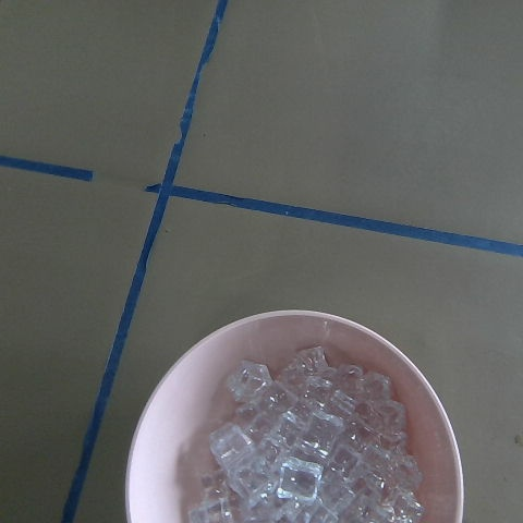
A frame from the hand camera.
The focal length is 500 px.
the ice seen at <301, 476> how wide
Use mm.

About 24 mm, judging by the image.

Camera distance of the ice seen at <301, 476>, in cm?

Roughly 32.9 cm.

